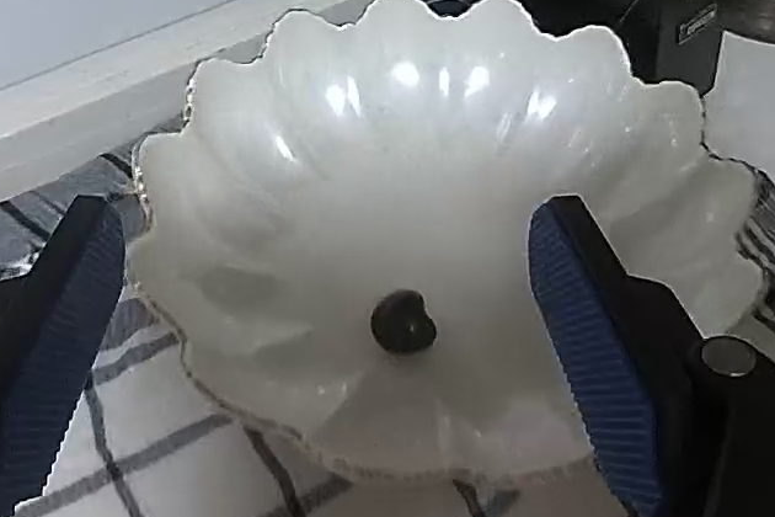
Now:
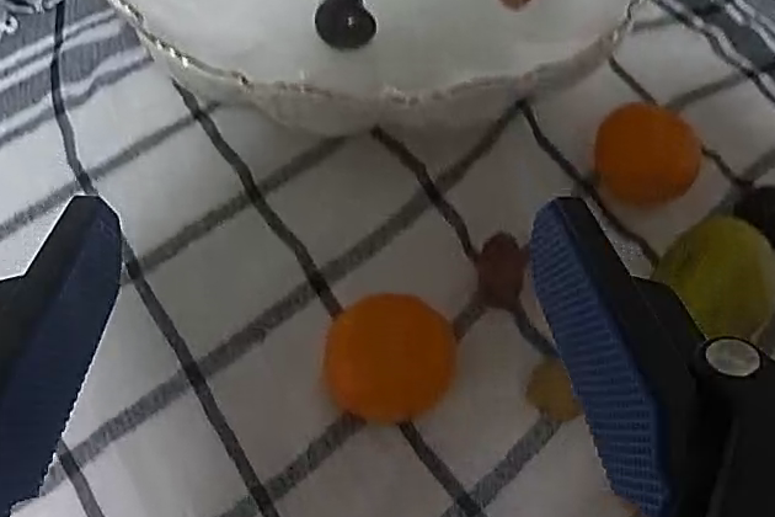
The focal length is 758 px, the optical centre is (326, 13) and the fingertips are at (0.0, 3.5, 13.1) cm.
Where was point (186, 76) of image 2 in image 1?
[225, 388]
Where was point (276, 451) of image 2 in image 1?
out of view
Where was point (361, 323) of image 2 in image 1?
out of view
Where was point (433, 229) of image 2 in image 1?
out of view
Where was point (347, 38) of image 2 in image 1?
[404, 344]
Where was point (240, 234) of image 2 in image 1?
out of view
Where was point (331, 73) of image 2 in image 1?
[383, 383]
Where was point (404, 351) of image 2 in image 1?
out of view
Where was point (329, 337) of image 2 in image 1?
out of view
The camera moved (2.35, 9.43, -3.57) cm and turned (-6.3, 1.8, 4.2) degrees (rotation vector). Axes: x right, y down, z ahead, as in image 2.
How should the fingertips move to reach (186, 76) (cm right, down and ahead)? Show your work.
Match in image 1: (225, 388)
Lens distortion: too large to triangulate
Depth by eye ≈ 29.3 cm
Right of the camera = (x − centre x) × depth ÷ focal length = (186 − 326) × 29.3 ÷ 758 = -5.4 cm
Down from the camera = (y − centre y) × depth ÷ focal length = (76 − 13) × 29.3 ÷ 758 = 2.4 cm
Offset = (right, down, depth) − fingertips = (-5.4, 2.4, 29.3) − (0.0, 3.5, 13.1) = (-5.4, -1.1, 16.2) cm
If I closed now, would that point be between the fingertips? no
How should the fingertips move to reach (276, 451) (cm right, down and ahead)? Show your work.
Match in image 1: out of view, so can't triangulate
Depth by eye ≈ 22.9 cm
Right of the camera ≈ -1.7 cm
Down from the camera ≈ 15.0 cm
Offset = (right, down, depth) − fingertips = (-1.7, 15.0, 22.9) − (0.0, 3.5, 13.1) = (-1.7, 11.5, 9.8) cm
If I closed now, would that point be between the fingertips? no
